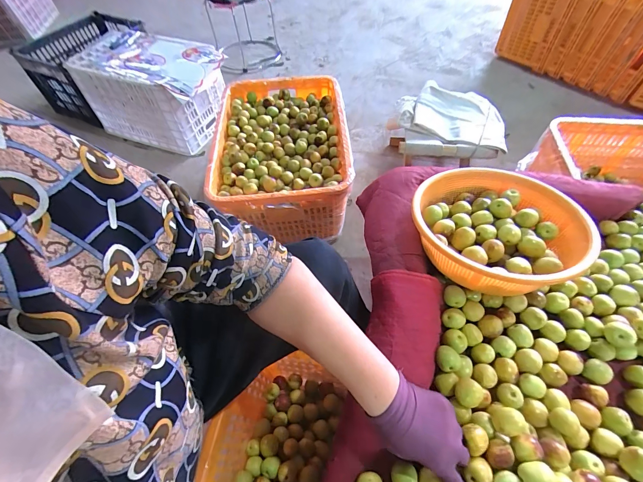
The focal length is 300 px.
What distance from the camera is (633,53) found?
3.928 feet

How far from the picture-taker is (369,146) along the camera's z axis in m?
1.259

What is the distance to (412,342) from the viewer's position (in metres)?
0.424

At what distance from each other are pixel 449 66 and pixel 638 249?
1.382 metres

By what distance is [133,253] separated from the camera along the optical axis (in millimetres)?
206

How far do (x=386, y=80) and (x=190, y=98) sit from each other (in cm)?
93.4

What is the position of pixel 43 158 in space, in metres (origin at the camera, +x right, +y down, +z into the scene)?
(-0.149, -0.044, 0.162)

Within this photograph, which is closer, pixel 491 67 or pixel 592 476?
pixel 592 476

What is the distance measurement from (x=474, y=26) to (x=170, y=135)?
5.738ft

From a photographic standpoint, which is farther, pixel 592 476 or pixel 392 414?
pixel 592 476

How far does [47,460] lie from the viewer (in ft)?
0.473

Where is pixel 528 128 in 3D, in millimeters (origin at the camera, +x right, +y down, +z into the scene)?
(883, -477, 1283)

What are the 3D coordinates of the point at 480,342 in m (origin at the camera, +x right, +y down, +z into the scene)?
(0.245, 0.156, 0.465)

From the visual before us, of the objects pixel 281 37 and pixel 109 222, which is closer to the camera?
pixel 109 222

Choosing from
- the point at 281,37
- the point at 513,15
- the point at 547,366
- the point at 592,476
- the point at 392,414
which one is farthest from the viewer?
the point at 281,37

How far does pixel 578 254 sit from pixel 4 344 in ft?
2.080

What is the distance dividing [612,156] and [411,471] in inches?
43.31

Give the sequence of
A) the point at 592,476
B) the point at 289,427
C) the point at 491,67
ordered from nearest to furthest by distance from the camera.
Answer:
the point at 592,476
the point at 289,427
the point at 491,67

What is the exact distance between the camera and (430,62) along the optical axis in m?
1.556

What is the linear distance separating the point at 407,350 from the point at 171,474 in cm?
30.1

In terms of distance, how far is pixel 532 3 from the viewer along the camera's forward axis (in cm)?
128.6

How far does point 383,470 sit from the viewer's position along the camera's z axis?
15.32 inches

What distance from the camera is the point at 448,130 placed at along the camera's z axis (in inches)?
38.05
